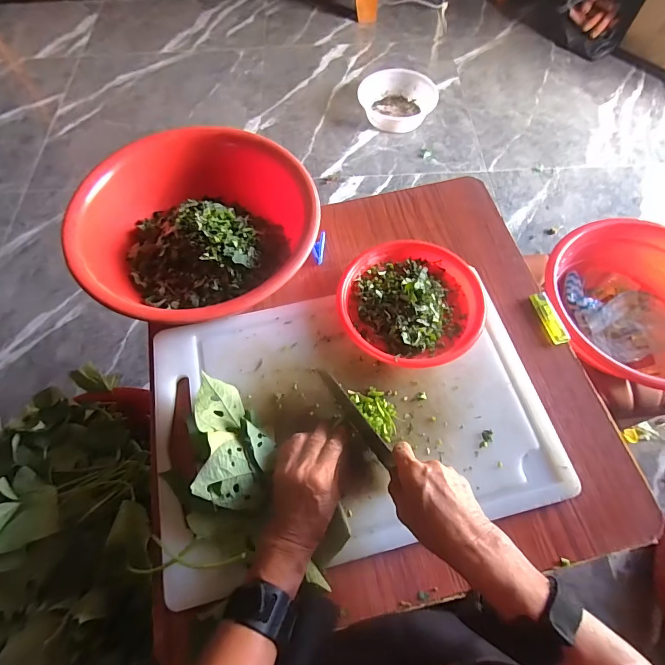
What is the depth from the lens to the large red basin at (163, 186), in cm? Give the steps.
Opposite edges: (61, 225), (320, 225)
Actual size across the line of sight ≈ 37.6 cm
Size in the image = 320 - 61 = 259 px
Focal length ≈ 390 px
Distance = focal length × actual size / size in the image = 390 × 37.6 / 259 = 56.6 cm
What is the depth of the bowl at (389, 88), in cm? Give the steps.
Opposite edges: (357, 97), (439, 97)
Actual size across the line of sight ≈ 31.4 cm
Size in the image = 439 - 357 = 82 px
Distance = focal length × actual size / size in the image = 390 × 31.4 / 82 = 149.3 cm
